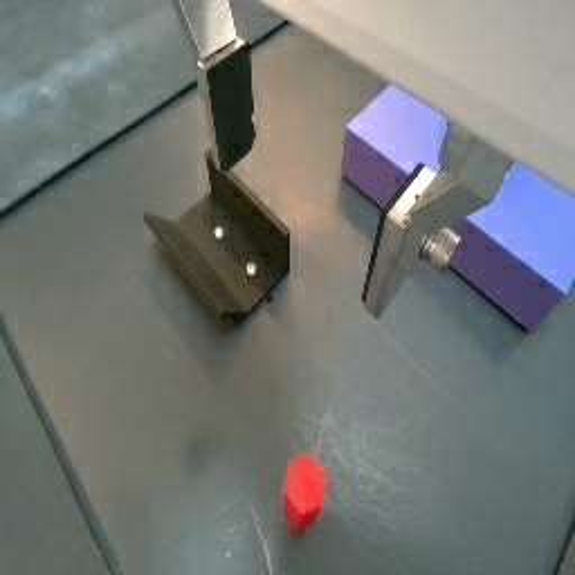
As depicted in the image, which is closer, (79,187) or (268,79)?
(79,187)

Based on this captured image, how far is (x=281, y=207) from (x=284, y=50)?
0.24m

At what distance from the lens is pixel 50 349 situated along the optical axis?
1.064 ft

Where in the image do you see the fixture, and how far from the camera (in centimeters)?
(227,254), 36.2 centimeters

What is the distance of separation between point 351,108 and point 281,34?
0.562 feet

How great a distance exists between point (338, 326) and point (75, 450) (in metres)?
0.24

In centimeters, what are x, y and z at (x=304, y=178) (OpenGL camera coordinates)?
(2.8, 9.7, -41.7)

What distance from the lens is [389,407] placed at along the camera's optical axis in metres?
0.30

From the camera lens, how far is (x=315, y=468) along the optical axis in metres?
0.18

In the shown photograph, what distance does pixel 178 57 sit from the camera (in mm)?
482

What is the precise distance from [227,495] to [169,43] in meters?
0.44

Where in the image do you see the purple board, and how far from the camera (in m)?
(524, 236), 0.309 m

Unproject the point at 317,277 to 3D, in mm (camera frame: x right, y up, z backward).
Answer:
(37, 8, -358)

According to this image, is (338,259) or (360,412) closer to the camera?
(360,412)

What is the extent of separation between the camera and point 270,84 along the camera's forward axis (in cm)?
49.6

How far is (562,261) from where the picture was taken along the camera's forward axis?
11.68 inches

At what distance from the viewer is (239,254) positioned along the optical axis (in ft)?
1.19

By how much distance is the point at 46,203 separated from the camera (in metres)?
0.40

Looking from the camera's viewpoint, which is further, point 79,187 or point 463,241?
point 79,187
